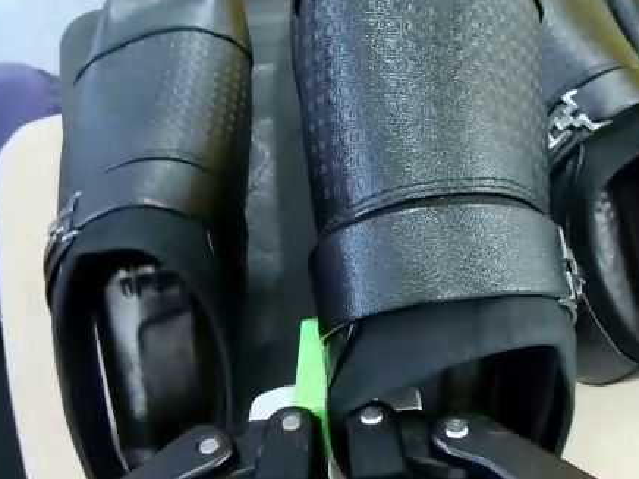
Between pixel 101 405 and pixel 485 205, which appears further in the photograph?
pixel 101 405

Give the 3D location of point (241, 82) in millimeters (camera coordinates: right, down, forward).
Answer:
(-34, -67, 221)

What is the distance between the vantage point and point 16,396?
0.32 meters

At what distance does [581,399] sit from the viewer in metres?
0.34

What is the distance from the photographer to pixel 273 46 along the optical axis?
26.1 centimetres

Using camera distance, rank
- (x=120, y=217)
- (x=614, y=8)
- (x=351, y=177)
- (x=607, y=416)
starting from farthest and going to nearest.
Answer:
1. (x=607, y=416)
2. (x=614, y=8)
3. (x=120, y=217)
4. (x=351, y=177)

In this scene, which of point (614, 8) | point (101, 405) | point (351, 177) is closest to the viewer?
point (351, 177)

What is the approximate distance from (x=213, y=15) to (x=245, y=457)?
0.19 metres

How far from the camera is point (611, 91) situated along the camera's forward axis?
19.9 centimetres

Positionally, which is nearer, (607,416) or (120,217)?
(120,217)

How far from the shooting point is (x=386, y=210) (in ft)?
0.39

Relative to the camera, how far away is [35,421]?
1.032 ft

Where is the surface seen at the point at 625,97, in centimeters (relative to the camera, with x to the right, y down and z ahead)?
(13.0, -5.9, 19.5)

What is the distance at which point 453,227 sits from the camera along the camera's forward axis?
0.12 m

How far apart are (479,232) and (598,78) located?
0.14m

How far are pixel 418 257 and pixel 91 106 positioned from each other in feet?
0.53

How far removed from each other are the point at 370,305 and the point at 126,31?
0.591 feet

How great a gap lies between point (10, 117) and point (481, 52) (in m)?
0.57

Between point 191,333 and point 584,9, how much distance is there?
0.24 m

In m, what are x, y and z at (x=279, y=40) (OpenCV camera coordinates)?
(-0.021, -0.102, 0.261)

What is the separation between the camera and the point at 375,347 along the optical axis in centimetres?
11.6

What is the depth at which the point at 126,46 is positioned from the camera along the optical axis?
21.5 cm
